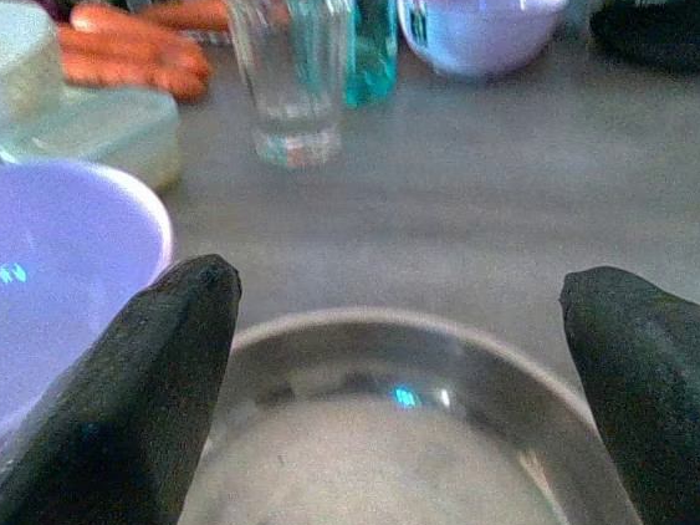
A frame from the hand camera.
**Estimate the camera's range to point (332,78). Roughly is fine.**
287 mm

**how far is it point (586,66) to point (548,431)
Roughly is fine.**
388 mm

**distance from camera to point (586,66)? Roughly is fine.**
440 mm

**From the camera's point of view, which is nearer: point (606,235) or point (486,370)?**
point (486,370)

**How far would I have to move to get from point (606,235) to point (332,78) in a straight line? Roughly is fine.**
172 mm

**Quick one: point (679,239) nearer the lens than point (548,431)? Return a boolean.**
false

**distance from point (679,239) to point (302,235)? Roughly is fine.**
194 mm

